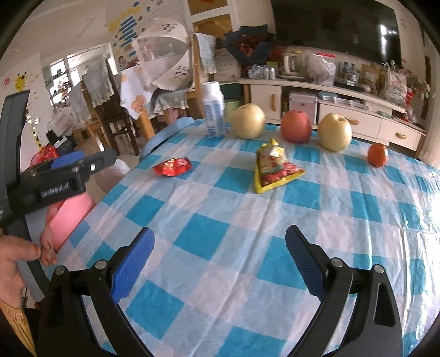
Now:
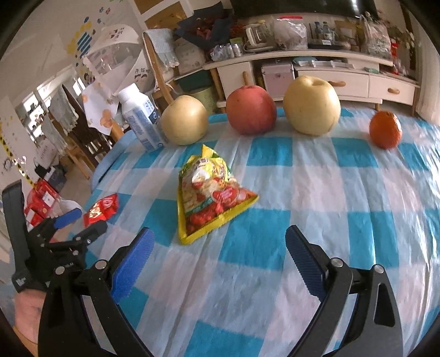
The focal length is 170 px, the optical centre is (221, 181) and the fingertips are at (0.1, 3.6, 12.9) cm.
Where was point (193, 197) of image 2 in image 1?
[269, 164]
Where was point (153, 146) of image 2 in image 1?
[216, 133]
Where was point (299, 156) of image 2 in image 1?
[323, 160]
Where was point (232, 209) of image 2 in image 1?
[290, 175]
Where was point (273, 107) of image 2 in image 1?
[311, 128]
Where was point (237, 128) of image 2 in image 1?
[286, 136]
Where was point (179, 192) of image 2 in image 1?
[257, 161]
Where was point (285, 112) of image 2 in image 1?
[318, 133]
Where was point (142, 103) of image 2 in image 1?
[220, 98]
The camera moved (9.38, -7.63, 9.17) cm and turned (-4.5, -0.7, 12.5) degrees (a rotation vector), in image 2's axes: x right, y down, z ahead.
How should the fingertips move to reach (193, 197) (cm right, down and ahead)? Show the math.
In image 1: (269, 164)
Lens distortion: small
Without the rotation = (269, 164) rotated by (4.5, 0.7, -12.5) degrees = (266, 140)
Disparity in x = 266 - 193 = 73 px
Pixels from centre = 266 - 221 = 45 px
Depth = (focal length * move right - pixels from centre * move ahead) / disparity = (170 * 9.38 - 45 * 9.17) / 73 = (1594.6 - 412.65) / 73 = 1181.95 / 73 = 16.2 cm
Right of the camera = (x - centre x) * depth / focal length = (193 - 221) * 16.2 / 170 = -2.7 cm
Down from the camera = (y - centre y) * depth / focal length = (197 - 181) * 16.2 / 170 = 1.5 cm
From the fingertips = (right, down, depth) - fingertips = (-2.7, 1.5, 16.2) - (0.1, 3.6, 12.9) = (-2.8, -2.1, 3.3) cm
Between the fingers? no
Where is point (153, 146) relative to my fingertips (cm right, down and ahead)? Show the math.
In image 1: (216, 133)
Lens distortion: too large to triangulate
Depth: about 30.1 cm
Right of the camera: about -13.0 cm
Down from the camera: about -6.8 cm
From the fingertips = (right, down, depth) - fingertips = (-13.0, -6.8, 30.1) - (0.1, 3.6, 12.9) = (-13.1, -10.4, 17.2) cm
Between the fingers? no
